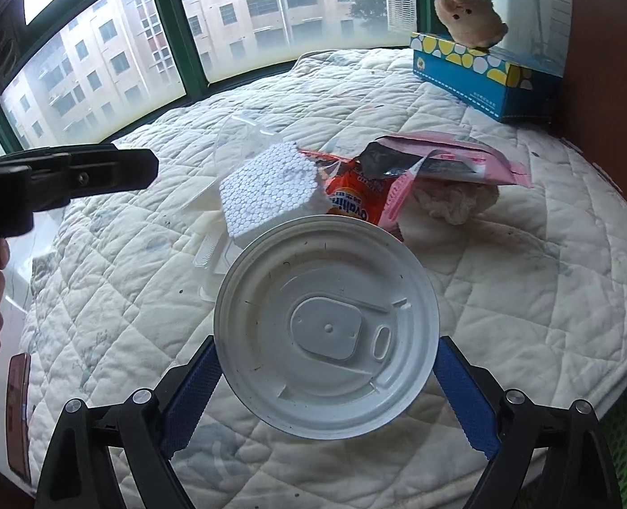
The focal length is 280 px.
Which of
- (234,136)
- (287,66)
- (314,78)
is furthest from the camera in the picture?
(287,66)

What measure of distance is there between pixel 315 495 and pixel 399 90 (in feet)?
1.565

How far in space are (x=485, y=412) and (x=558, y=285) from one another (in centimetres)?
14.2

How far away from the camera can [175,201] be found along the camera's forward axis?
10.86 inches

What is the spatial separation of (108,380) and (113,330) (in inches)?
1.79

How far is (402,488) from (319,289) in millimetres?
109

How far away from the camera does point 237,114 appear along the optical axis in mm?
404

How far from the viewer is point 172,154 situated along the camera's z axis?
1.183 ft

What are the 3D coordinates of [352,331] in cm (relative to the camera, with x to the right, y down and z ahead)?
(1.7, 3.3, 11.6)

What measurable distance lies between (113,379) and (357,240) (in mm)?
206

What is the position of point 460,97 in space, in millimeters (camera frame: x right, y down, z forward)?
(214, -237, 321)

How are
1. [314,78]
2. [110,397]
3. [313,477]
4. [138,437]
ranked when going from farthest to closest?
[314,78]
[110,397]
[313,477]
[138,437]

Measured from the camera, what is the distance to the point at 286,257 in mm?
122

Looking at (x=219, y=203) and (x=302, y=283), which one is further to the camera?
(x=219, y=203)

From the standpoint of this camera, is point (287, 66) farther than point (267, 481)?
Yes

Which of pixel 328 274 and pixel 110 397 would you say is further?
pixel 110 397

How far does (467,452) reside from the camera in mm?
96

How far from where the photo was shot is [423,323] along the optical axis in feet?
0.352

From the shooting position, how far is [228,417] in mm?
133

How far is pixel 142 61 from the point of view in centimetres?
44.3

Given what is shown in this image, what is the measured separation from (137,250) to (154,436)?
9.12 inches

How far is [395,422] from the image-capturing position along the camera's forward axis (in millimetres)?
116

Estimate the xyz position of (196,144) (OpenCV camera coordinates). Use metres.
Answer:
(-0.175, -0.163, 0.360)
